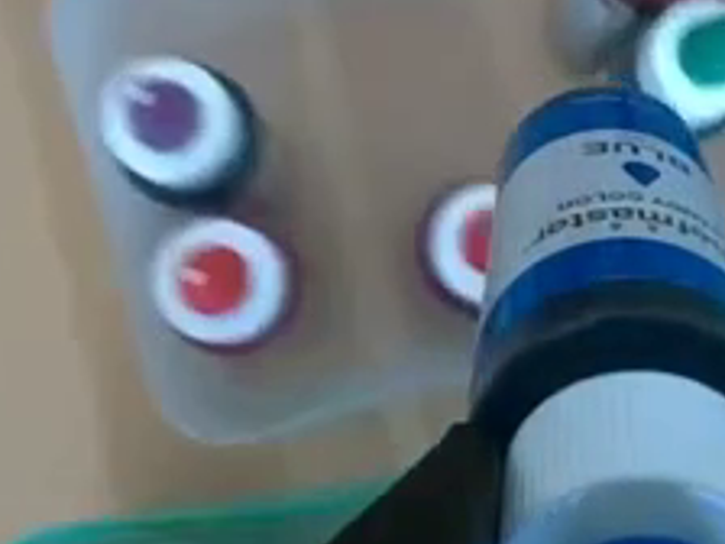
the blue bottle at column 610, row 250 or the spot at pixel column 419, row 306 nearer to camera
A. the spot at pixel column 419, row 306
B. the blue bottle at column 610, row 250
B
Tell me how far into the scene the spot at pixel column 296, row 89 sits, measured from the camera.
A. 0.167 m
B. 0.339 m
B
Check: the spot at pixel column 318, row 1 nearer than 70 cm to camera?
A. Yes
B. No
A
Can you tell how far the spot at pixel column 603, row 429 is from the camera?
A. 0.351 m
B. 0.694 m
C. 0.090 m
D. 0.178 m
C
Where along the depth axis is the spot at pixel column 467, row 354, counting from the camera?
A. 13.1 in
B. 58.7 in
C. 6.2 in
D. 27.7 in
A
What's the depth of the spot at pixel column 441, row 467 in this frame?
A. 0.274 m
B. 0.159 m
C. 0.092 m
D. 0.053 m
C
